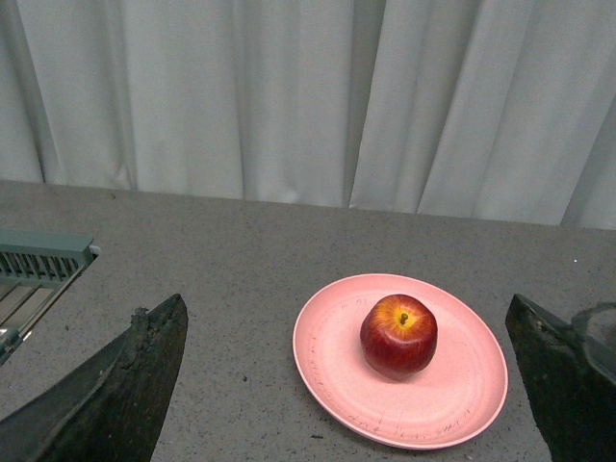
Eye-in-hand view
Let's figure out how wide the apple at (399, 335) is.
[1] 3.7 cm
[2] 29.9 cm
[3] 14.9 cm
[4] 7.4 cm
[4]
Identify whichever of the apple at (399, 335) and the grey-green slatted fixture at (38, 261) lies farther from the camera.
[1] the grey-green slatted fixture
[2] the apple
[1]
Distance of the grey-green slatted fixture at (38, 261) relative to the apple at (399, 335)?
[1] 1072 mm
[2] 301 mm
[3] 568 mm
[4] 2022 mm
[3]
